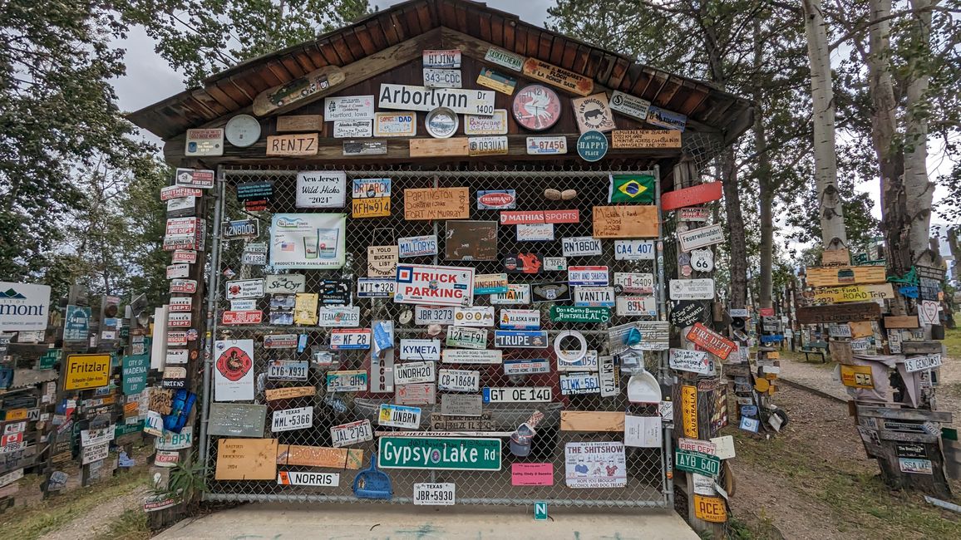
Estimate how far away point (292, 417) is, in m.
3.74
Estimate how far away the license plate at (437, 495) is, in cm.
352.3
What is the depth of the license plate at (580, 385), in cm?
370.5
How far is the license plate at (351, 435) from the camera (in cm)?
372.7
